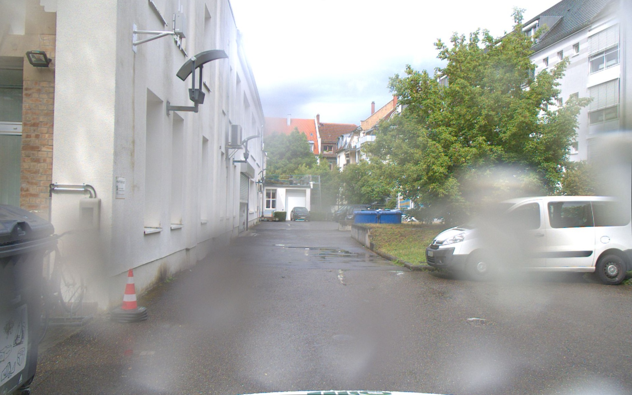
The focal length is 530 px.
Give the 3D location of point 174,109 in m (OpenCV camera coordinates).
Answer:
(-2.96, -1.62, 10.70)

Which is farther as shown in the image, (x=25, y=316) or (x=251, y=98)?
(x=251, y=98)

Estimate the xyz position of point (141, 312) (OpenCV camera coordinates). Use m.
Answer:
(-2.28, 1.43, 6.74)

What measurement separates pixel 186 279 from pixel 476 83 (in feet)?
51.5

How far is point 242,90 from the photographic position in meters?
27.2

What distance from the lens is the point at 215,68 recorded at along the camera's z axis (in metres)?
16.4

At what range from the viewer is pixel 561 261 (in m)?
12.0

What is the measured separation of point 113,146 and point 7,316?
14.0 feet

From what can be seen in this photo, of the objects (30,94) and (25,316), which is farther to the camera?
(30,94)

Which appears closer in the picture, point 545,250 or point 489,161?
point 545,250

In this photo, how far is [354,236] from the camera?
26567 mm

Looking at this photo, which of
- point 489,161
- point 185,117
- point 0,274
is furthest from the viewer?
point 489,161

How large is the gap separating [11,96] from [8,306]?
18.9 feet

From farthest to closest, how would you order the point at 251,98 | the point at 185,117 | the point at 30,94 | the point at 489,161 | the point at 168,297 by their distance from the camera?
the point at 251,98, the point at 489,161, the point at 185,117, the point at 168,297, the point at 30,94

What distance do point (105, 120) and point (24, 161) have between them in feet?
5.58

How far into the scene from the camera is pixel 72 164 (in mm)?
7034

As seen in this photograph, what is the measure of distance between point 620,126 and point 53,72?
31.6 m

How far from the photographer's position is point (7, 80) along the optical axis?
7822mm

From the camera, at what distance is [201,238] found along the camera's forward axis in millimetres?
14410

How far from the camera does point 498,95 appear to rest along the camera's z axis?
18934mm

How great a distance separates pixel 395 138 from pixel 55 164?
18.9 meters

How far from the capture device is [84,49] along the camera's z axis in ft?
23.1

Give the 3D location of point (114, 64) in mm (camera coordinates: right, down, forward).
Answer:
(-2759, -1649, 7088)
